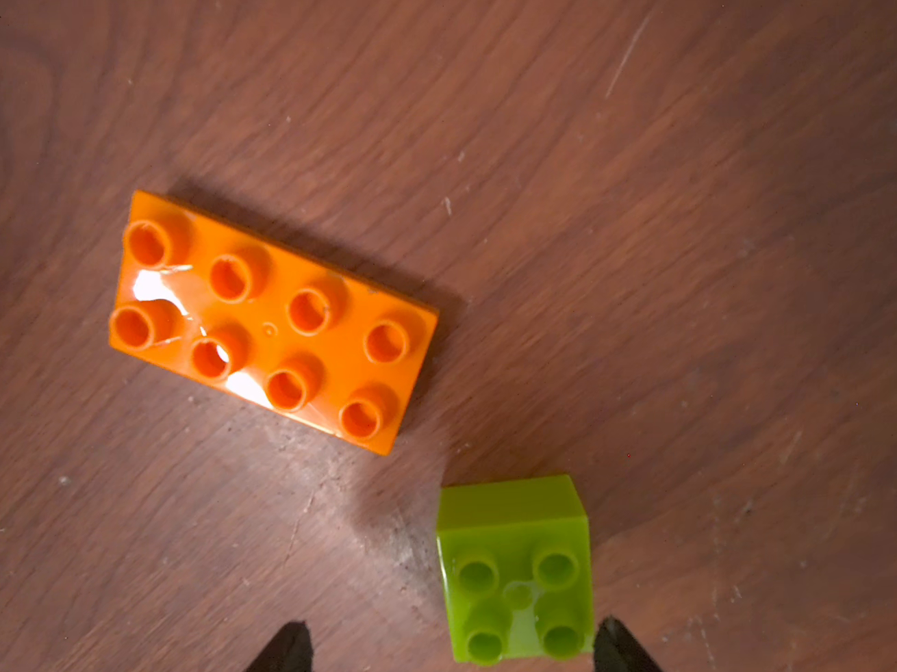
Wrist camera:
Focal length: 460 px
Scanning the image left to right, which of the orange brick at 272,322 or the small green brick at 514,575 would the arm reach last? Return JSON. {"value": "the small green brick"}
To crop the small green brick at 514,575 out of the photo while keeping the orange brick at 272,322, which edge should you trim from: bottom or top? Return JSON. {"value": "bottom"}
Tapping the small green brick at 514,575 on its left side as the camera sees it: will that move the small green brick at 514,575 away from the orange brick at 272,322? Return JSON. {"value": "yes"}
